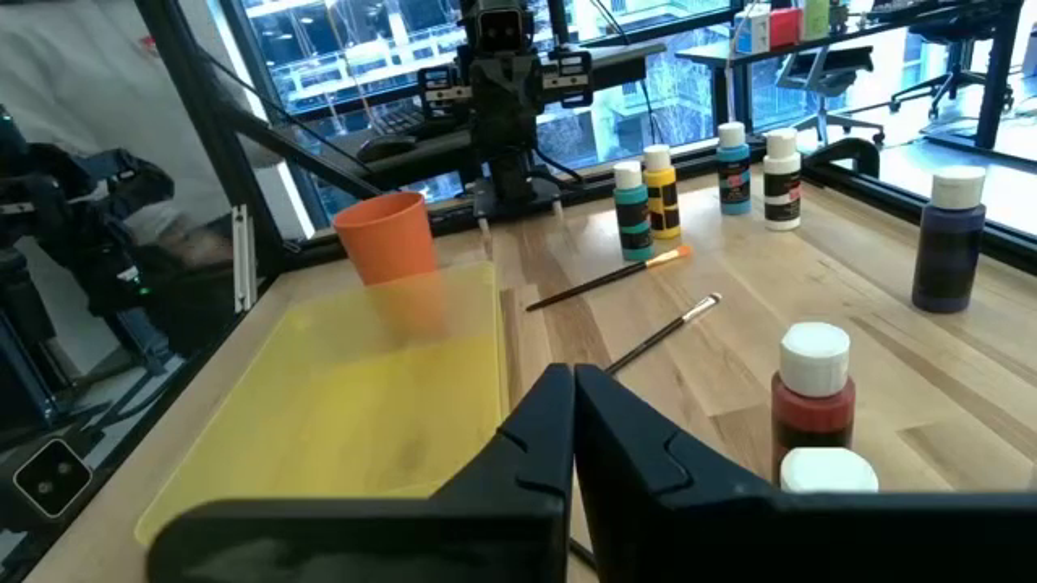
If you counted objects on each side of the photo's vertical midline, which side's count, right or left, would leave out the yellow tray at x=362, y=410?
right
Should the camera swing right or left to bring the paintbrush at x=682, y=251 toward the centre of the view?
right
Pulling a string tight with the paintbrush as the anchor and the paint bottle at x=956, y=212 as the far end, which way does it stretch in the image, left or right?
right
Would the paintbrush need a longer hook than the paint bottle at x=956, y=212 to pull it in to the camera?
yes
With only the camera's flash as light, would the paint bottle at x=956, y=212 receive more flash light than the paintbrush?
yes
